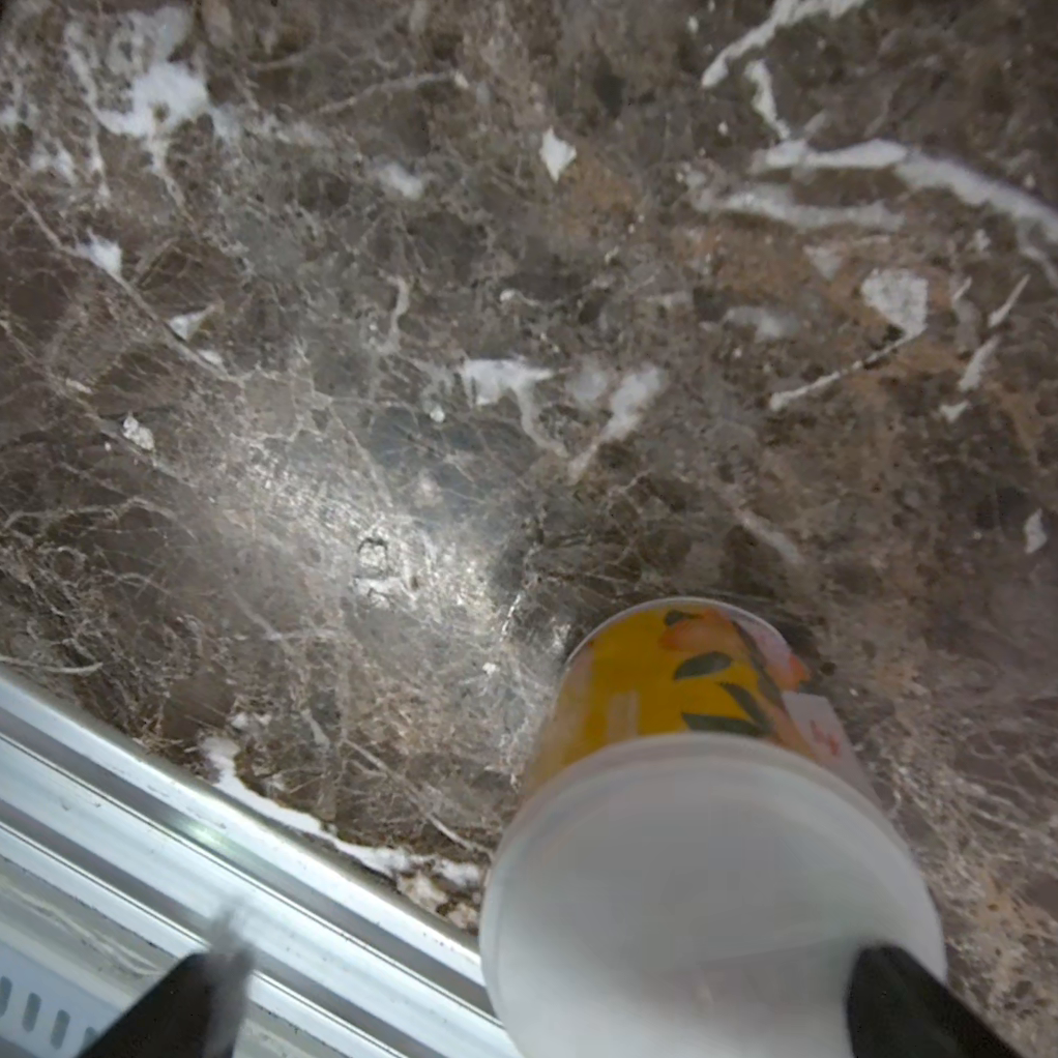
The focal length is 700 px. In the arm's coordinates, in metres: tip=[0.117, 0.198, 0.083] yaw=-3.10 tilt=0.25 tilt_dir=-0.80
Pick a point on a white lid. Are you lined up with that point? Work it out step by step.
White lid: pixel (699, 944)
Spot straight below the gripper: (547, 956)
Offset right in the image: about 0.021 m
Offset up in the image: about 0.003 m
Image right, in the arm's axes = (cos(yaw), sin(yaw)) = (cos(-3.10), sin(-3.10)) = (-0.999, -0.042)
Image up, in the arm's axes = (-sin(yaw), cos(yaw)) = (0.042, -0.999)
Move = offset right * image right + offset up * image up = 0.021 * (-0.999, -0.042) + 0.003 * (0.042, -0.999) = (-0.021, -0.004) m
Target = tip + move = (0.117, 0.198) + (-0.021, -0.004) = (0.096, 0.194) m
Length of the move = sqrt((-0.021)^2 + (-0.004)^2) = 0.021 m
Lined up (within 0.02 m)? 0.021 >= 0.02, so no
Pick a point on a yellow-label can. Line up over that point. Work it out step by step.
Yellow-label can: pixel (688, 685)
Spot straight below the gripper: (547, 956)
Offset right in the image: about 0.019 m
Offset up in the image: about 0.030 m
Image right, in the arm's axes = (cos(yaw), sin(yaw)) = (cos(-3.10), sin(-3.10)) = (-0.999, -0.042)
Image up, in the arm's axes = (-sin(yaw), cos(yaw)) = (0.042, -0.999)
Move = offset right * image right + offset up * image up = 0.019 * (-0.999, -0.042) + 0.030 * (0.042, -0.999) = (-0.018, -0.031) m
Target = tip + move = (0.117, 0.198) + (-0.018, -0.031) = (0.099, 0.167) m
Length of the move = sqrt((-0.018)^2 + (-0.031)^2) = 0.036 m
Lined up already (within 0.02 m)? 0.036 >= 0.02, so no
